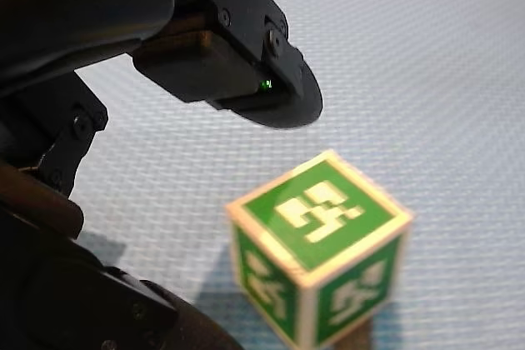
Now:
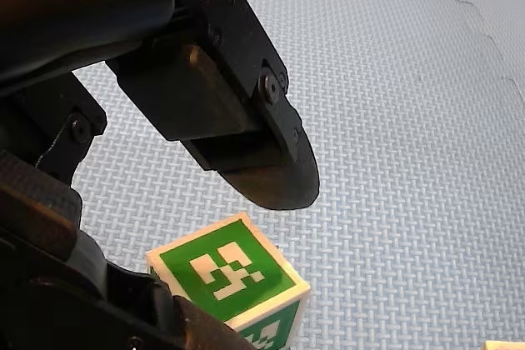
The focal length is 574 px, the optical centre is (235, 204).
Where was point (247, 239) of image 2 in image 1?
[336, 177]
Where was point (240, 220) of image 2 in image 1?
[325, 160]
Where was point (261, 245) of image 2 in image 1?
[352, 181]
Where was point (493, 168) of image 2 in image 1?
out of view
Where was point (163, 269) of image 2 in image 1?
[248, 220]
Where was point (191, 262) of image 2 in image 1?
[277, 208]
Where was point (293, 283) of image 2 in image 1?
[392, 216]
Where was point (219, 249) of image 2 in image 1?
[307, 191]
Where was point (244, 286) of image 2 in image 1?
[339, 225]
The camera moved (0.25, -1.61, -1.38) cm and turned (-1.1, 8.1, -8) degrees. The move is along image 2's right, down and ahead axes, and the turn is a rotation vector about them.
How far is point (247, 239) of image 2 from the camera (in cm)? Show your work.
In image 1: (336, 177)
Lens distortion: small
With the camera's turn undone = (336, 177) rotated by (1.1, -8.1, 8) degrees = (258, 175)
Parallax in y = 175 − 239 = -64 px
Pixels from centre = 175 − 204 = -29 px
Depth = (focal length × move down − pixels from centre × move ahead) ÷ parallax = (574 × (-1.61) − (-29) × (-1.38)) ÷ (-64) = (-924.14 − 40.02) ÷ (-64) = -964.16 ÷ (-64) = 15.1 cm
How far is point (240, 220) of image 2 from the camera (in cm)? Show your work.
In image 1: (325, 160)
Lens distortion: small
With the camera's turn undone = (325, 160) rotated by (1.1, -8.1, 8) degrees = (249, 157)
Parallax in y = 157 − 220 = -63 px
Pixels from centre = 157 − 204 = -47 px
Depth = (focal length × move down − pixels from centre × move ahead) ÷ parallax = (574 × (-1.61) − (-47) × (-1.38)) ÷ (-63) = (-924.14 − 64.86) ÷ (-63) = -989 ÷ (-63) = 15.7 cm
